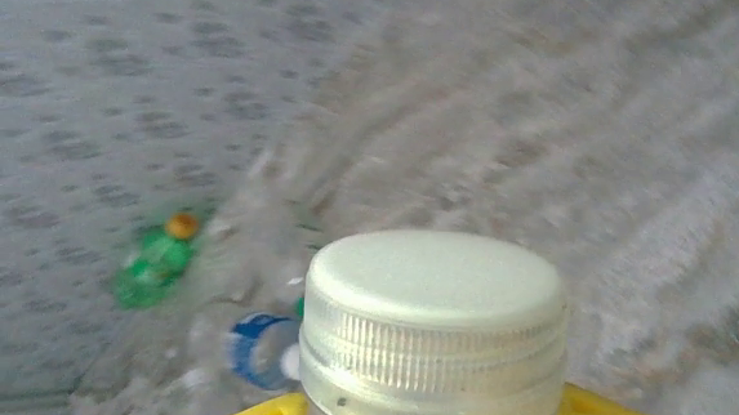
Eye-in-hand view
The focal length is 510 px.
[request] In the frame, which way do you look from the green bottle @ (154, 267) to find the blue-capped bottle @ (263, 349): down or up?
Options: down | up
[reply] down
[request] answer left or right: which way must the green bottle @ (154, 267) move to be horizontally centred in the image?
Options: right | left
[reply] right
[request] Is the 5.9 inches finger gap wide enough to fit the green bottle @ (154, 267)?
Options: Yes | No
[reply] Yes
